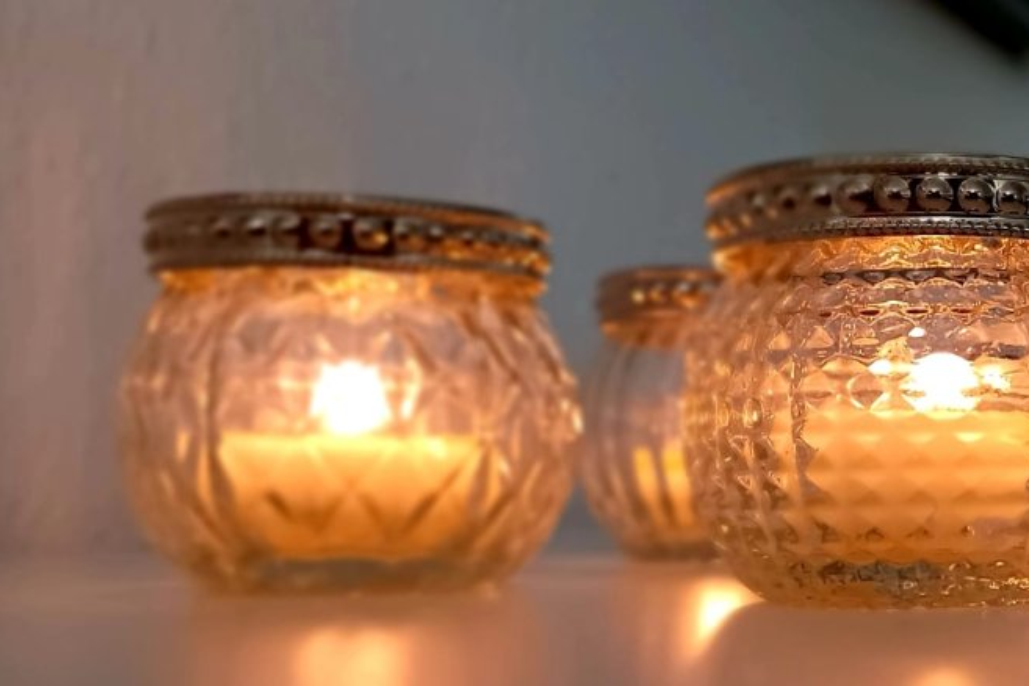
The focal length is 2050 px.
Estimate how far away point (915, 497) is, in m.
0.334
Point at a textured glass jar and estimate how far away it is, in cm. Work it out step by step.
Position in the image: (913, 381)
Endpoints: (888, 158), (942, 603)
Size in the image = √((942 − 888)² + (603 − 158)²) = 448 px
True size ≈ 7.4 cm
Distance from the camera = focal length × true size ÷ size in the image = 2050 × 7.4 ÷ 448 = 33.9 cm
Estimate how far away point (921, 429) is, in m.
0.335
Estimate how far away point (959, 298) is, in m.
0.338
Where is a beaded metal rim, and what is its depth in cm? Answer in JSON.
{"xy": [913, 201], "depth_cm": 33.2}
